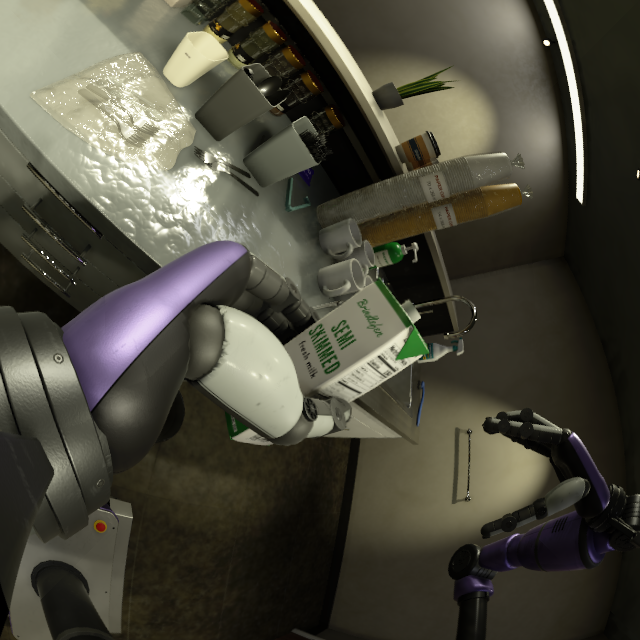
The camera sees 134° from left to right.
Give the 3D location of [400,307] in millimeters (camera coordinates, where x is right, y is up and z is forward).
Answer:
(69, 11, 229)

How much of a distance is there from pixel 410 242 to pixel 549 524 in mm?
1063

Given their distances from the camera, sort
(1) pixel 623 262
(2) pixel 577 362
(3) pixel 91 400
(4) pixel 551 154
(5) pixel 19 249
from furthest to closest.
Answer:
(2) pixel 577 362 → (4) pixel 551 154 → (1) pixel 623 262 → (5) pixel 19 249 → (3) pixel 91 400

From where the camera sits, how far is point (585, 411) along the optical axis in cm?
139.6

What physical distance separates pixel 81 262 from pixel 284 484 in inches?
68.36

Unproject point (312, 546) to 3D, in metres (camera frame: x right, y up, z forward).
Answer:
(-0.060, -1.801, 1.659)

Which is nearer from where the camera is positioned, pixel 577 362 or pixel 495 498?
pixel 495 498

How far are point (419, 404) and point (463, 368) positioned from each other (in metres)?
1.219

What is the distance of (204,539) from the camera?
1002 mm

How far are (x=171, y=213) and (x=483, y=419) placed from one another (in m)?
2.464

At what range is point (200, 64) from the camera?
0.298m

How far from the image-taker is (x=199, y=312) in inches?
4.81

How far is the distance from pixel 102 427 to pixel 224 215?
1.432 ft

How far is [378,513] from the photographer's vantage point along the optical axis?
1.923m

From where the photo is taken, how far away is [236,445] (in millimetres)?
1368

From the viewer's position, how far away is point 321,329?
0.868 ft

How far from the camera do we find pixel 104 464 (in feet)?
0.200

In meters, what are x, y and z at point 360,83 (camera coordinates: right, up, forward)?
(0.107, 0.623, 0.528)

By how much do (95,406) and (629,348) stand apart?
2556mm

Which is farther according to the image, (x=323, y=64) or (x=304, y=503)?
(x=304, y=503)

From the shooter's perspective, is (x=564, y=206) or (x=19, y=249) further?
(x=564, y=206)

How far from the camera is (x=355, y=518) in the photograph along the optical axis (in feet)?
6.523

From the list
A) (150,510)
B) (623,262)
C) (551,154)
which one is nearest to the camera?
(150,510)
